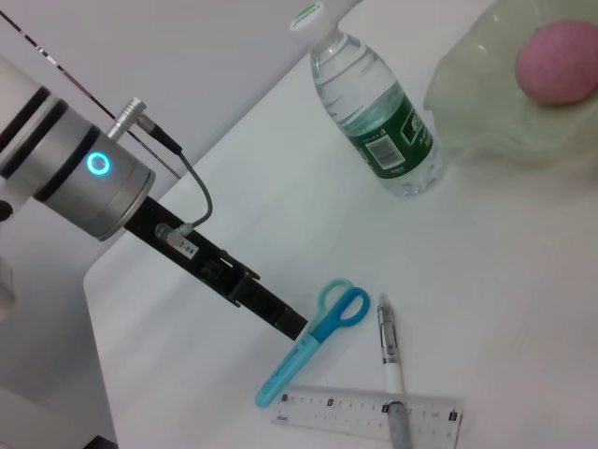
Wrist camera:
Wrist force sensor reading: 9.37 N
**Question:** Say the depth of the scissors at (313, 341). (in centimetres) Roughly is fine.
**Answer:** 45

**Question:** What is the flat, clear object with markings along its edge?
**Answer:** A ruler

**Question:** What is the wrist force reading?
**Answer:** The wrist force sensor reads 9.37 N.

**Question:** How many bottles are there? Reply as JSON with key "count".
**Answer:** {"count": 1}

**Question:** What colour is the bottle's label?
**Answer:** Green

